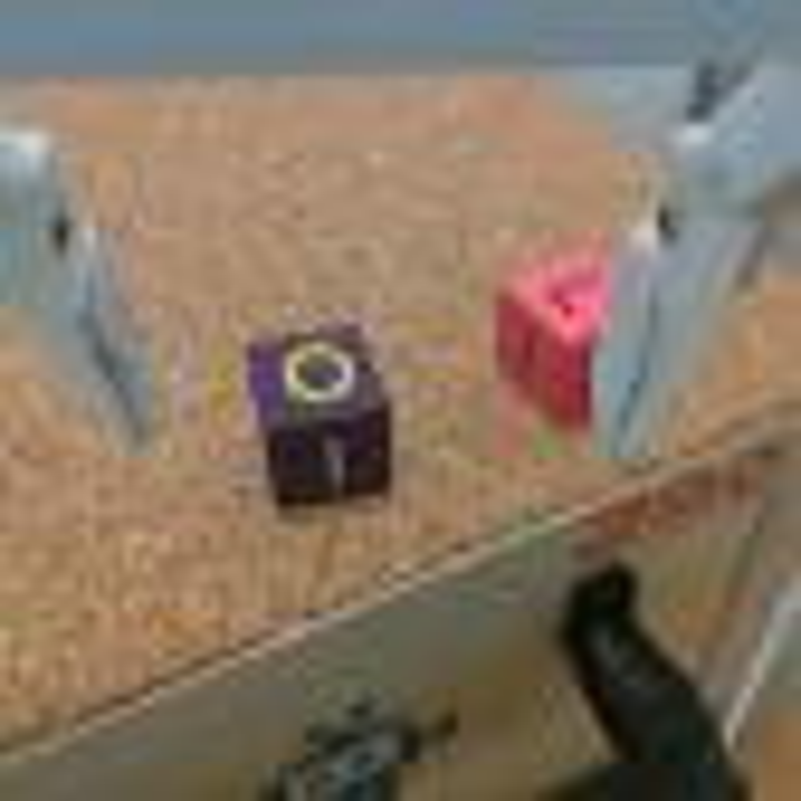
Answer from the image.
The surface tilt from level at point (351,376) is 2°.
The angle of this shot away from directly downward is 45°.
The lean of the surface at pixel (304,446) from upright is 2°.
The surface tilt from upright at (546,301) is 87°.
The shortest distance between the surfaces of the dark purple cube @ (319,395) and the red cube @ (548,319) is 46 millimeters.
